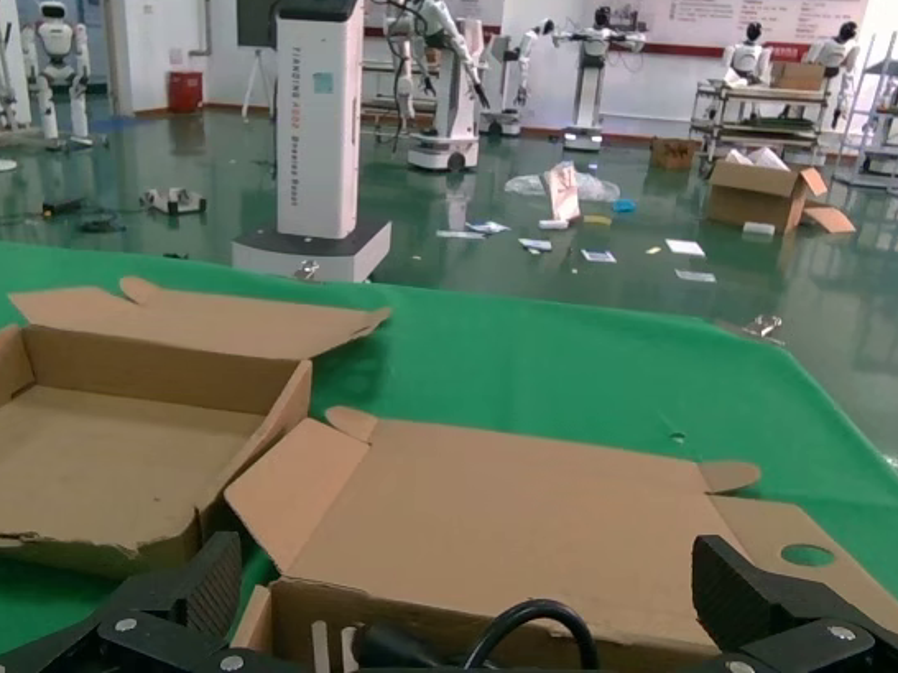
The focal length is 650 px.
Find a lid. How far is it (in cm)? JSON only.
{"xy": [545, 501], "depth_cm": 39.3}
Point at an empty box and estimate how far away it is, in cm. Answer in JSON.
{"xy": [68, 451], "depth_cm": 44.8}
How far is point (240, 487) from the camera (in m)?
0.328
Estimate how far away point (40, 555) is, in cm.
32.7
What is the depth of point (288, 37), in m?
2.419
